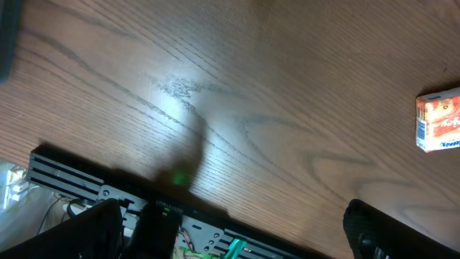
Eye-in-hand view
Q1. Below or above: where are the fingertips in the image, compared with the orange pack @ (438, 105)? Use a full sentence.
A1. In the image, the fingertips are below the orange pack @ (438, 105).

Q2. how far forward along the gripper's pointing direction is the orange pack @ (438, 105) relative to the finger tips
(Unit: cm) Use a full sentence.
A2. Measured along the approach axis, the fingertips are short of the orange pack @ (438, 105) by 19.1 centimeters.

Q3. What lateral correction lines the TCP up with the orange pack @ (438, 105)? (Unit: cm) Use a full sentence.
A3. The lateral move that lines the hand up with the orange pack @ (438, 105) is 24.8 centimeters to the right.

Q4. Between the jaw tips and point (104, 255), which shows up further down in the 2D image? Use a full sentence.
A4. In the 2D image, point (104, 255) appears further down.

